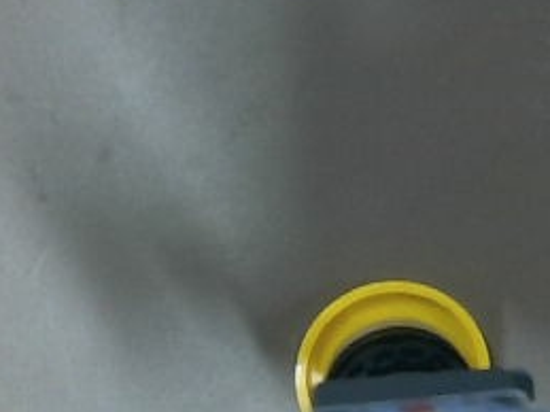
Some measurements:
The surface at 483,306 from the yellow button at 383,319, distance? Answer in a sentence.
Answer:
As the crow flies, the surface at 483,306 to the yellow button at 383,319 is 0.022 metres.
What's the distance to the surface at 215,92 from the camera position? Answer in a sentence.
Answer:
By my estimate, the surface at 215,92 is 0.195 metres from the camera.
How far is the surface at 385,204 from where the picture was taken? Answer in a sentence.
Answer:
The surface at 385,204 has a depth from the camera of 0.198 metres.
